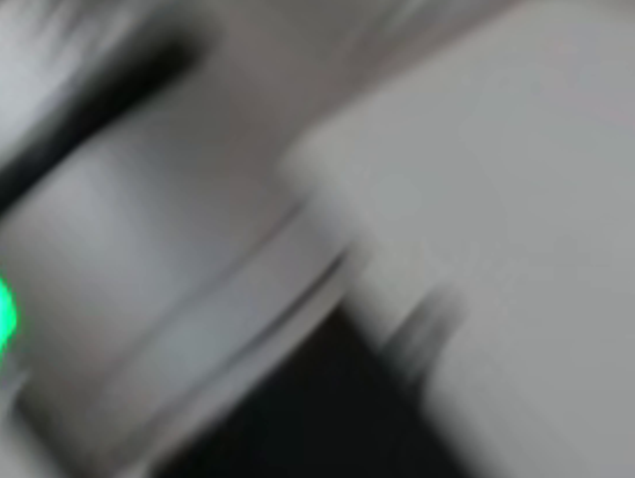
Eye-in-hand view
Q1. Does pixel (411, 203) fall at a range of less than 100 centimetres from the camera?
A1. yes

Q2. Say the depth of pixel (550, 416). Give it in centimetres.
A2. 55.1 centimetres

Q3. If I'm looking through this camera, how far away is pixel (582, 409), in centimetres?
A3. 54.7 centimetres

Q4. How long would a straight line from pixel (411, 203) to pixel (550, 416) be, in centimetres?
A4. 20.7 centimetres

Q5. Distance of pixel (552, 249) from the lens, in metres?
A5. 0.646 metres

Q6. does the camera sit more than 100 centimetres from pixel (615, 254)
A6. no

